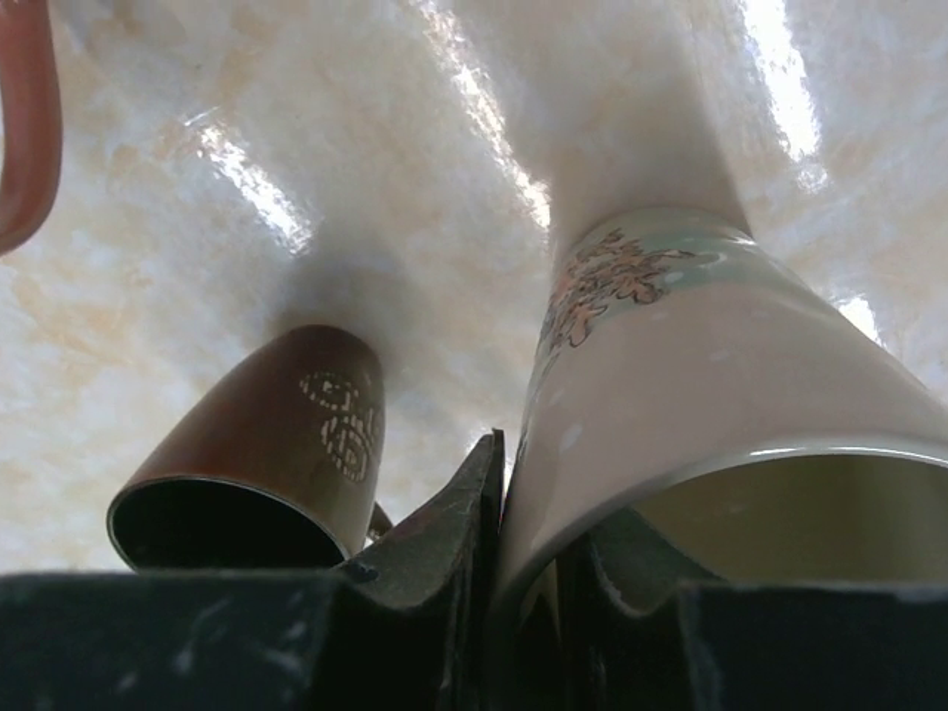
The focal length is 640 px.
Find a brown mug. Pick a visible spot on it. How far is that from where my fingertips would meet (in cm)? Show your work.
Where the fingertips would meet: pixel (532, 448), depth ≈ 14.9 cm
Brown mug: pixel (307, 421), depth ≈ 18.6 cm
Forward = object depth − fingertip depth = 18.6 − 14.9 = 3.7 cm
Right of the fingertips ≈ -6.7 cm
Down from the fingertips ≈ -0.3 cm
Total distance = √(forward² + right² + down²) = √(3.7² + (-6.7)² + (-0.3)²) = 7.7 cm
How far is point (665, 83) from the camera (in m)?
0.179
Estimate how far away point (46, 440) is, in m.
0.278
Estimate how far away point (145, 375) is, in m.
0.252
